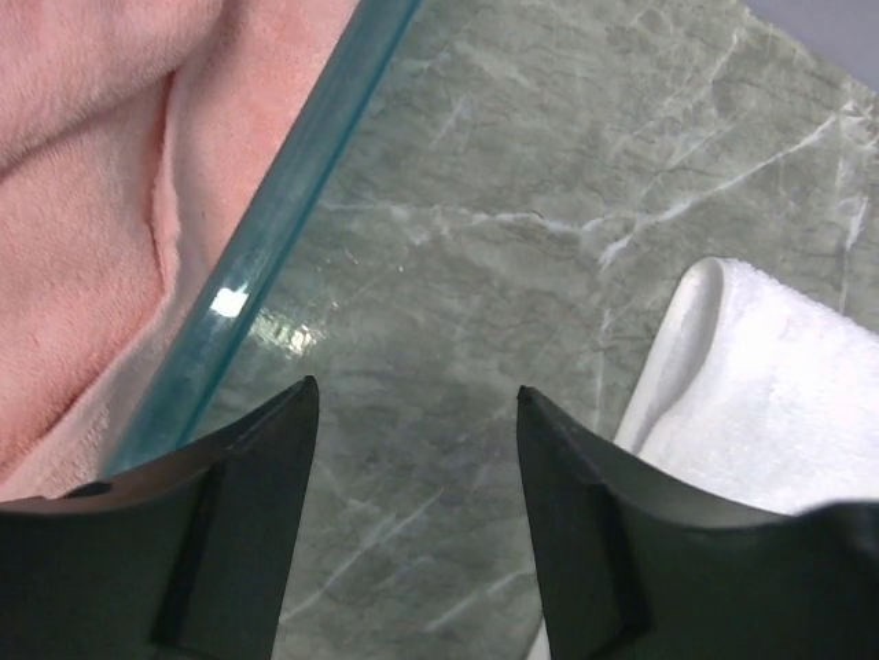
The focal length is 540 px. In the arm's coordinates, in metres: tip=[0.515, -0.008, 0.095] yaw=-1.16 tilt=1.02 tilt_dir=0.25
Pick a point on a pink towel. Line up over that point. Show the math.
Pink towel: at (147, 113)
Where the gripper would land: (380, 397)
Gap right in the picture ≈ -0.083 m
Gap up in the picture ≈ 0.088 m
Picture right, in the arm's axes = (cos(yaw), sin(yaw)) = (cos(-1.16), sin(-1.16)) = (0.399, -0.917)
Picture up, in the arm's axes = (-sin(yaw), cos(yaw)) = (0.917, 0.399)
Move = gap right × picture right + gap up × picture up = -0.083 × (0.399, -0.917) + 0.088 × (0.917, 0.399) = (0.048, 0.111) m
Goal = tip + move = (0.515, -0.008) + (0.048, 0.111) = (0.563, 0.103) m
Distance to move = √(0.048² + 0.111²) = 0.121 m
Lined up before the move (within 0.02 m)? 0.121 ≥ 0.02, so no
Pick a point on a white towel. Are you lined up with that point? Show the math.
White towel: at (756, 402)
Where the gripper would land: (380, 397)
Gap right in the picture ≈ 0.184 m
Gap up in the picture ≈ -0.001 m
Picture right, in the arm's axes = (cos(yaw), sin(yaw)) = (cos(-1.16), sin(-1.16)) = (0.399, -0.917)
Picture up, in the arm's axes = (-sin(yaw), cos(yaw)) = (0.917, 0.399)
Move = gap right × picture right + gap up × picture up = 0.184 × (0.399, -0.917) + (-0.001) × (0.917, 0.399) = (0.072, -0.169) m
Goal = tip + move = (0.515, -0.008) + (0.072, -0.169) = (0.587, -0.177) m
Distance to move = √(0.072² + (-0.169)²) = 0.184 m
Lined up (within 0.02 m)? 0.184 ≥ 0.02, so no
